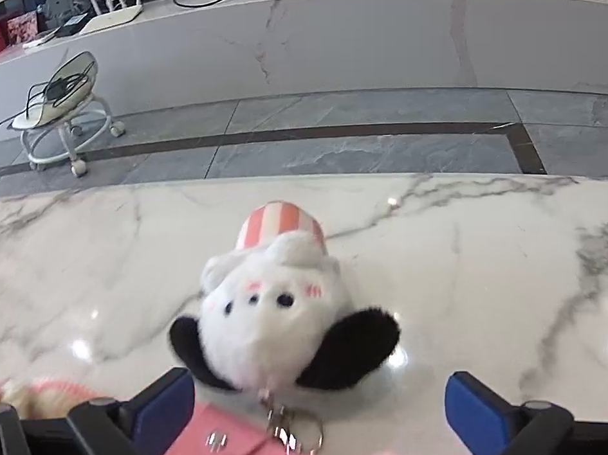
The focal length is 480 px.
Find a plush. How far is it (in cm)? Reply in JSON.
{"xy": [278, 322], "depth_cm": 20.9}
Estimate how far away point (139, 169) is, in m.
1.208
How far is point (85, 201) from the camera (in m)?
0.408
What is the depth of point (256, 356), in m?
0.208
